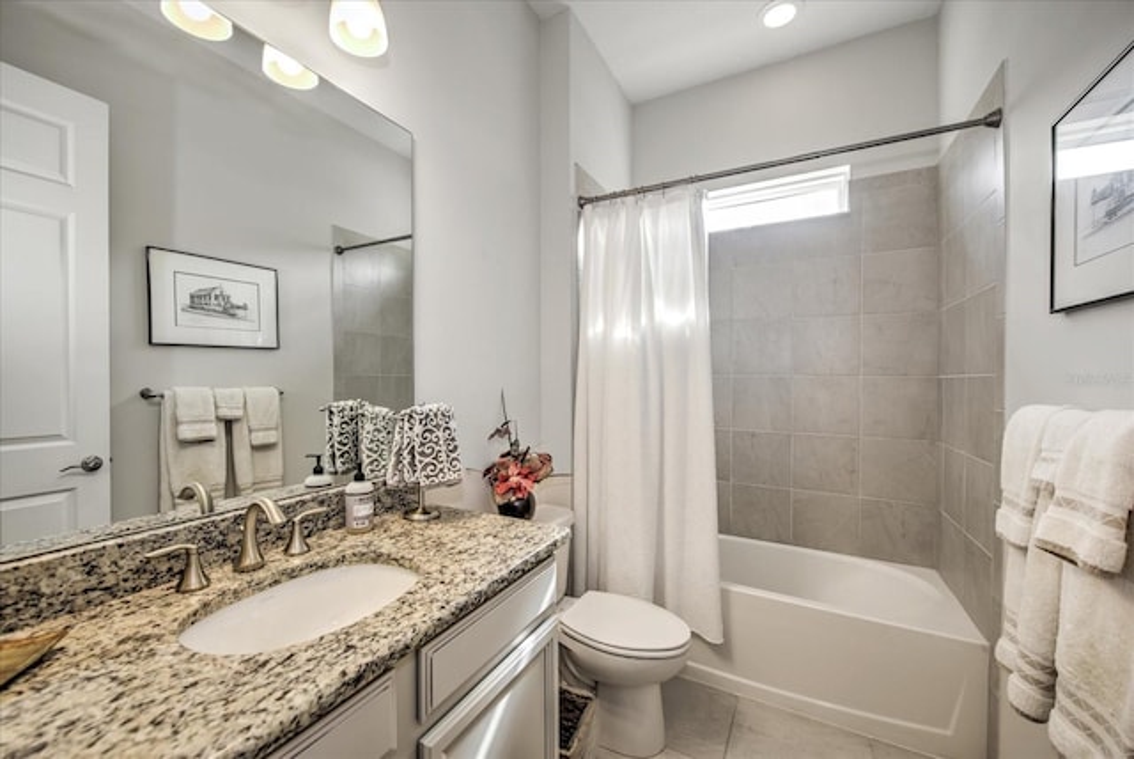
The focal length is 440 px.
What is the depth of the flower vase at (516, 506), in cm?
163.8
